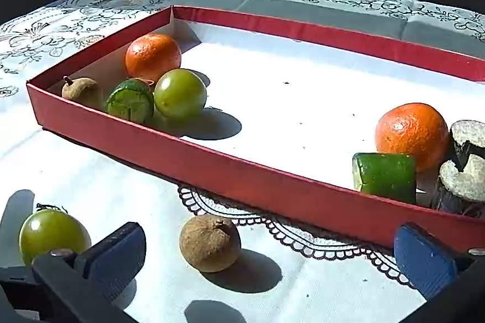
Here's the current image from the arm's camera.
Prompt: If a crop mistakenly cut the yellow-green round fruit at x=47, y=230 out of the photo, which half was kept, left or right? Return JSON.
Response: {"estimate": "right"}

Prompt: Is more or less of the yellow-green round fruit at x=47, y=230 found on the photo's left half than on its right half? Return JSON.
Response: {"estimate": "more"}

